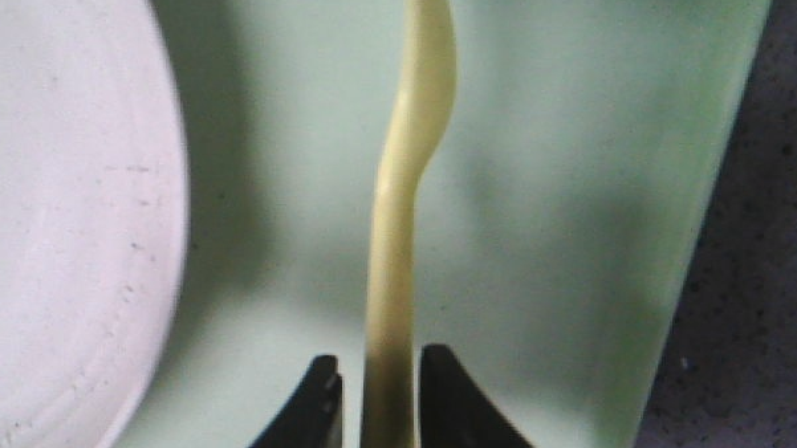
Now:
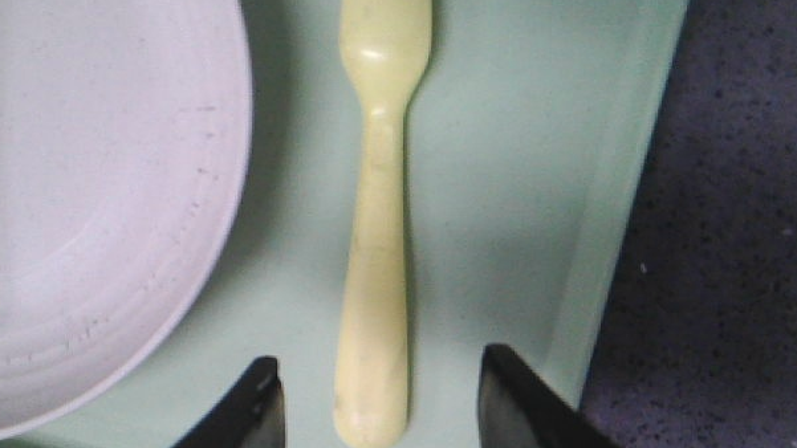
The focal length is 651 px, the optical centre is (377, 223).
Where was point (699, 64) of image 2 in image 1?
[766, 107]
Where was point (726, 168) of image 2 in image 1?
[794, 239]
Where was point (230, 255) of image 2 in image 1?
[178, 340]
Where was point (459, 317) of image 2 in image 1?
hidden
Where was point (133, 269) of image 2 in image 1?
[59, 363]
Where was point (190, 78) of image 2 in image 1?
[117, 129]
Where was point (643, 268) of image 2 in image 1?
[687, 358]
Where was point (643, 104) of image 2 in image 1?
[696, 164]
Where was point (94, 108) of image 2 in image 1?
[0, 164]
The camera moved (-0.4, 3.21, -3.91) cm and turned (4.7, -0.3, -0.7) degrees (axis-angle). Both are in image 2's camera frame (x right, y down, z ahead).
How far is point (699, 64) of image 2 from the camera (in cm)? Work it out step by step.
In image 1: (766, 107)
Lens distortion: small
With the camera's turn undone = (766, 107) rotated by (-4.7, 0.3, 0.7) degrees = (767, 166)
Shift in y = 166 − 64 = 102 px
Pixels from centre = 166 − 223 = -57 px
Depth = (focal length × move down − pixels from centre × move ahead) / shift = (651 × 3.21 − (-57) × (-3.91)) / 102 = (2089.71 − 222.87) / 102 = 1866.84 / 102 = 18.3 cm
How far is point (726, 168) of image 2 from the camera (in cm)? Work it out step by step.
In image 1: (794, 239)
Lens distortion: small
With the camera's turn undone = (794, 239) rotated by (-4.7, 0.3, 0.7) degrees = (801, 298)
Shift in y = 298 − 168 = 130 px
Pixels from centre = 298 − 223 = 75 px
Depth = (focal length × move down − pixels from centre × move ahead) / shift = (651 × 3.21 − 75 × (-3.91)) / 130 = (2089.71 − (-293.25)) / 130 = 2382.96 / 130 = 18.3 cm
